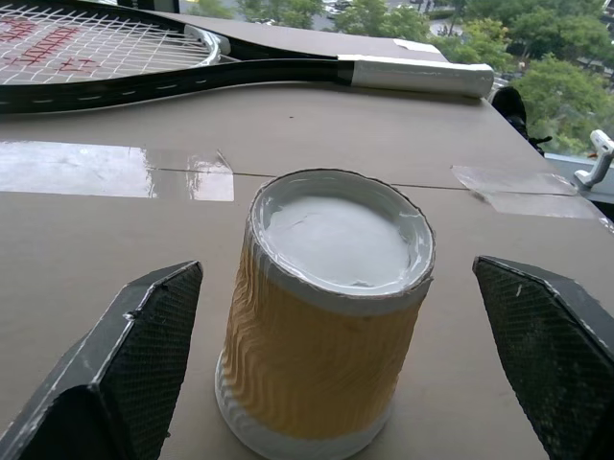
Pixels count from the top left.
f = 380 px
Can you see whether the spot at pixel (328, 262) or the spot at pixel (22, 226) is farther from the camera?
spot at pixel (22, 226)
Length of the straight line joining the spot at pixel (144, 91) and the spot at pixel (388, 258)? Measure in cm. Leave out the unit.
27.9
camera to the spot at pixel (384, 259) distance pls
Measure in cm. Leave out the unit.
9.8
